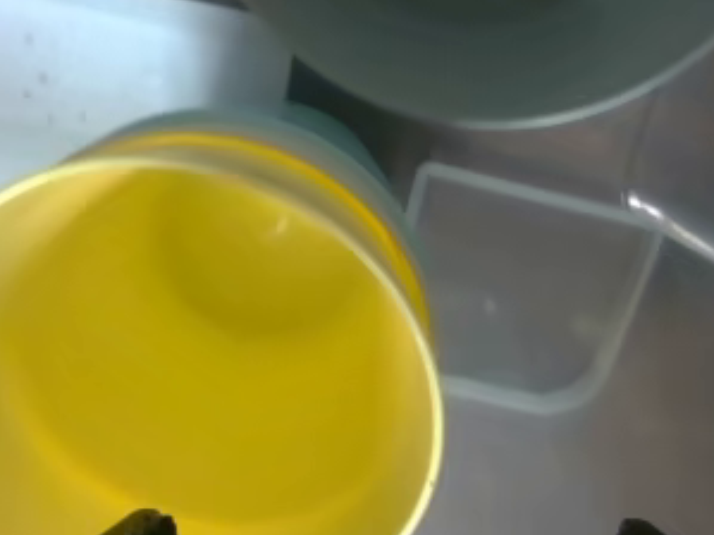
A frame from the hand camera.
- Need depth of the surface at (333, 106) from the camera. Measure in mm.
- 218 millimeters
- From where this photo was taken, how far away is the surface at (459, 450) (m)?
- 0.263 meters
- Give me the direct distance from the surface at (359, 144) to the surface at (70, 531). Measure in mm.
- 127 millimeters
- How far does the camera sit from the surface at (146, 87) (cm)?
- 21.6 centimeters
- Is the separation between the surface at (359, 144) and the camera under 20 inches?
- yes
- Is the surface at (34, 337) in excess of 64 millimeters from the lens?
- yes
